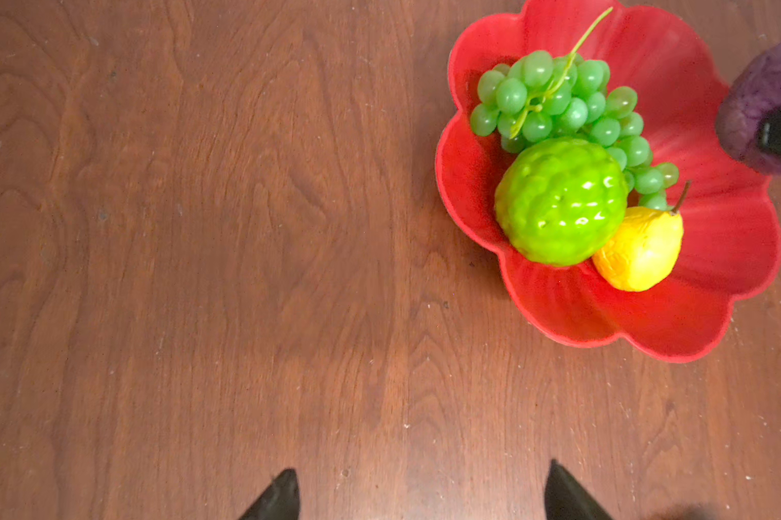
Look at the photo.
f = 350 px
After mirroring the image top-to-bottom, on which side of the gripper, left or right, would the bumpy green ball sit?
(A) right
(B) left
(A) right
If only the left half of the picture were blacked out, would the red scalloped fruit bowl near column 674, row 319 be mostly blacked out too?
(A) yes
(B) no
(B) no
Which side of the bumpy green ball is its far side from the gripper, right or left, as the camera sees it?
(A) right
(B) left
(A) right
